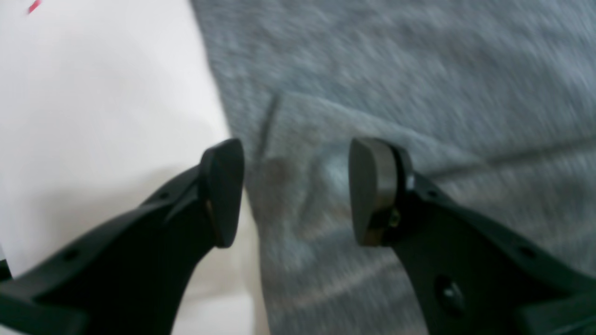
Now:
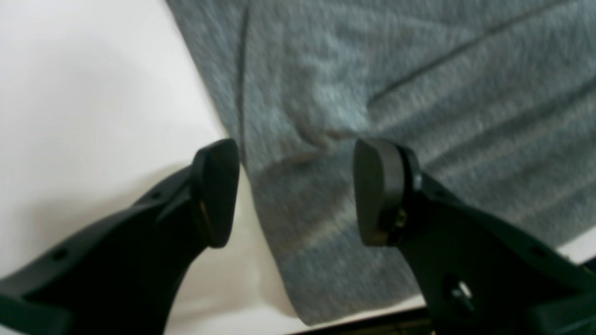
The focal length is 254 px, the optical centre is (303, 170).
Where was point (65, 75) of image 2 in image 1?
[150, 143]
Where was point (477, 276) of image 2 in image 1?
on the gripper
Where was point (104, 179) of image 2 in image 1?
hidden
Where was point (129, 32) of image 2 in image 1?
[207, 119]
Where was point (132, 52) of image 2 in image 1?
[207, 134]
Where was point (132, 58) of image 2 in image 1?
[207, 138]
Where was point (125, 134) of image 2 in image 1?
hidden
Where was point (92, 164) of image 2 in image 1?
hidden
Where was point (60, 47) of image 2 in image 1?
[150, 122]
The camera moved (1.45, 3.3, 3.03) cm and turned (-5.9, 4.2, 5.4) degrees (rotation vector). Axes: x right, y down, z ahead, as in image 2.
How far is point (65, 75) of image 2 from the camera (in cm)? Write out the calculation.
Match in image 1: (150, 143)
Lens distortion: small
Without the rotation = (150, 143) rotated by (5.9, -4.2, -5.4) degrees = (118, 131)
Parallax in y = 131 - 75 = 56 px
Pixels from centre = 131 - 170 = -39 px
Depth = (focal length * move down - pixels from centre * move ahead) / parallax = (254 * 3.3 - (-39) * 3.03) / 56 = (838.2 - (-118.17)) / 56 = 956.37 / 56 = 17.1 cm
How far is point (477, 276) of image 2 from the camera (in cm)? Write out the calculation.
Match in image 1: it moves with the camera, so can't triangulate
Estimated depth: about 6.1 cm
